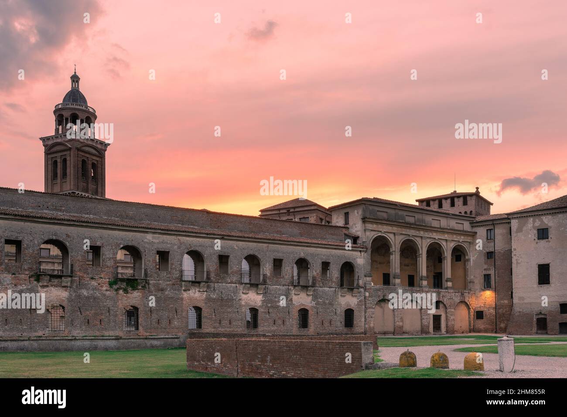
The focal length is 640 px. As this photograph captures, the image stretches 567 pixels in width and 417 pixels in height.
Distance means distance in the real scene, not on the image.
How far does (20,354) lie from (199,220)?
16.9m

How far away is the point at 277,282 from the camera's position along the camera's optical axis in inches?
1832

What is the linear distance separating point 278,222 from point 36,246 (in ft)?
62.9

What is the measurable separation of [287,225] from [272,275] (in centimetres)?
522

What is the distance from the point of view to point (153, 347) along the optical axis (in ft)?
120

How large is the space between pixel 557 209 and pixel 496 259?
318 inches

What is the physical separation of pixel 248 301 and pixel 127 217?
10.3 metres

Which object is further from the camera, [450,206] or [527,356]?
[450,206]

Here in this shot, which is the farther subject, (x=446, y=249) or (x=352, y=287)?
(x=446, y=249)

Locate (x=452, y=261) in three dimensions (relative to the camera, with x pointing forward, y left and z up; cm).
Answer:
(6412, -1711, -533)

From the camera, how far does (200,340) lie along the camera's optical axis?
22016 millimetres

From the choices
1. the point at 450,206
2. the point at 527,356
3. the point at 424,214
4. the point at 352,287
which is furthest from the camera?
the point at 450,206

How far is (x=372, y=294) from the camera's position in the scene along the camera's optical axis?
53875 millimetres

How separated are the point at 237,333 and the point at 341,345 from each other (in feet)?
81.5

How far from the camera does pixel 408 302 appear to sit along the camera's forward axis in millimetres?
56875

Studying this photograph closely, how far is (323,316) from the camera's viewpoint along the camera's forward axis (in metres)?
48.8

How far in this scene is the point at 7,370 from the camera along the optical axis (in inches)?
829

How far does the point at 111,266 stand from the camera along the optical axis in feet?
127

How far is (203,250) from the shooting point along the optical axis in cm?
4322

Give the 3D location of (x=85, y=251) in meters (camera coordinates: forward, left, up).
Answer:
(38.00, 11.84, -2.58)

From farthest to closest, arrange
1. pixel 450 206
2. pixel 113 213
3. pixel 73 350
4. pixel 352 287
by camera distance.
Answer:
pixel 450 206 → pixel 352 287 → pixel 113 213 → pixel 73 350

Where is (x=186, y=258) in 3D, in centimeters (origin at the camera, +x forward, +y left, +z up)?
(7144, 1092, -564)

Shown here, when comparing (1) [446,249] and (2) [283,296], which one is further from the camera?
(1) [446,249]
